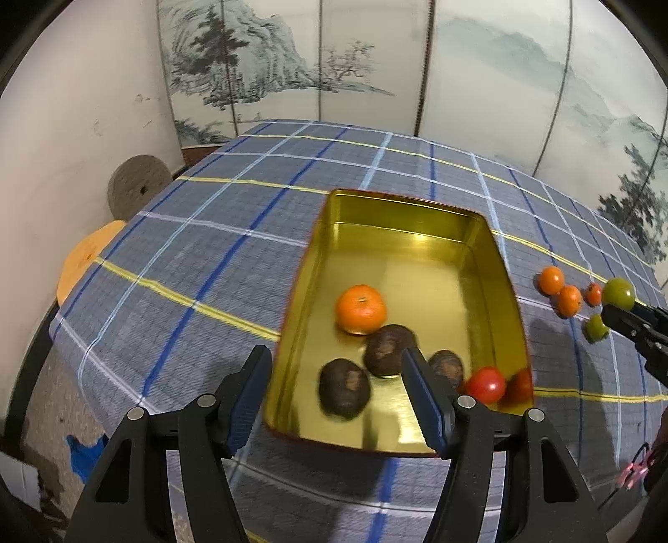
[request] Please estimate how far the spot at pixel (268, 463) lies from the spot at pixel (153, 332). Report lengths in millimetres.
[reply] approx. 162 millimetres
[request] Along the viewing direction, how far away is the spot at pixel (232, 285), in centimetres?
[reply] approx. 23.9 centimetres
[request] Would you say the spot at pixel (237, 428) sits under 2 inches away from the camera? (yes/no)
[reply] no
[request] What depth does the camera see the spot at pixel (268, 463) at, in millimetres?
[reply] approx. 141 millimetres
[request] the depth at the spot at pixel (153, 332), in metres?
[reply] approx. 0.200 metres
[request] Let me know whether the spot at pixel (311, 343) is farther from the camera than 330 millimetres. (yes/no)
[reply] no
